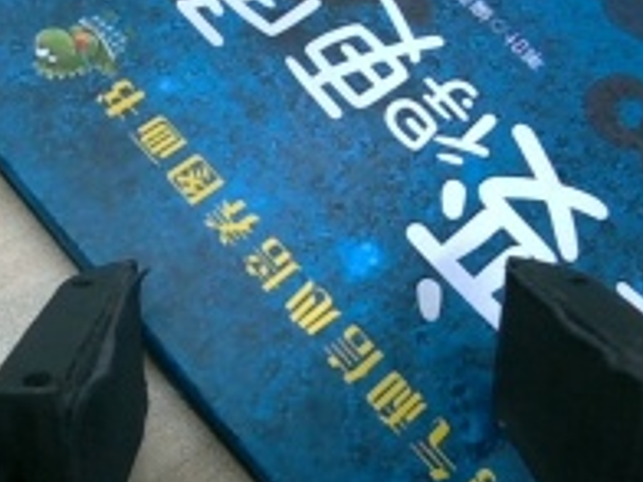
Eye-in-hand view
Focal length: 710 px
From pixel column 464, row 37, how far is pixel column 585, row 132 in cm? Format: JSON
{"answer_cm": 2.9}
From pixel column 605, row 280, how far is pixel column 182, row 368 in cm? Format: JSON
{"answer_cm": 6.7}
From pixel column 277, row 70, how far is pixel column 460, row 21 in cm? Format: JSON
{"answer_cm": 4.2}
Which of pixel column 605, row 280 or pixel column 464, row 37 is the shorter distance from the camera? Format: JSON
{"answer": "pixel column 605, row 280"}
What's the camera depth reading for pixel column 277, row 70 in cm? Format: JSON
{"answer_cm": 12.3}
